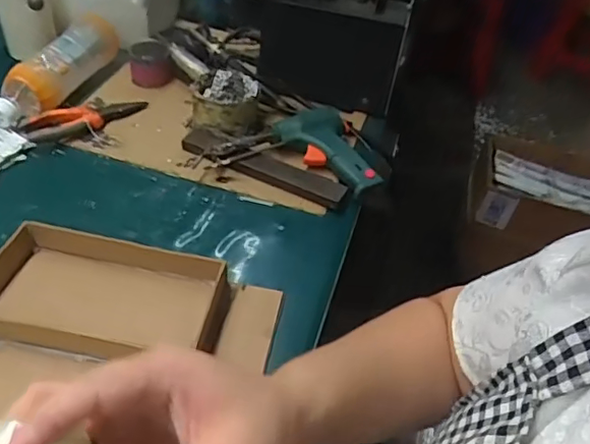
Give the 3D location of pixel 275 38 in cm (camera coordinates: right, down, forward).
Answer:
(-2.8, -26.3, 80.7)

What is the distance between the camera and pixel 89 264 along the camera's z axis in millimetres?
542

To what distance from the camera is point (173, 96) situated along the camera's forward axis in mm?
763

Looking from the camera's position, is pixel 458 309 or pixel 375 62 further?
pixel 375 62

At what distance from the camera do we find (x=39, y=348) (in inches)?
18.33

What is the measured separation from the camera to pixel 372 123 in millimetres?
720

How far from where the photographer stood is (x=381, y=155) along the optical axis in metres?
0.753

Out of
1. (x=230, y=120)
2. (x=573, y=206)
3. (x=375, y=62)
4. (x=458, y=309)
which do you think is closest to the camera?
(x=458, y=309)

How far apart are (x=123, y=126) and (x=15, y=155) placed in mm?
129

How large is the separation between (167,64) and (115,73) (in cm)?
7.3

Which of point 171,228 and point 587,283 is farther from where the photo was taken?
point 171,228

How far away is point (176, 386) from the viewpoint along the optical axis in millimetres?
246

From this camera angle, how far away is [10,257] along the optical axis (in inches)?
20.62

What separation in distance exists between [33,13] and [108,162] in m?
0.265

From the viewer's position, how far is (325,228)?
0.613m

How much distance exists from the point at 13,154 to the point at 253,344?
0.375 metres

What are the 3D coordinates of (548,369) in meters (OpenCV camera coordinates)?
(0.122, 0.071, 0.271)

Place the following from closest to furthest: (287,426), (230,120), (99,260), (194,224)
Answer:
(287,426) → (99,260) → (194,224) → (230,120)

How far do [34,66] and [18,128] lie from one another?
8.1 cm

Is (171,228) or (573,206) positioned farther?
(573,206)

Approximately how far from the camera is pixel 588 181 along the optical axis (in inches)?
55.52

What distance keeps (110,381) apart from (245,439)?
64mm

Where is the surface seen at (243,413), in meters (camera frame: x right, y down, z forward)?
(-0.023, 0.086, 0.252)
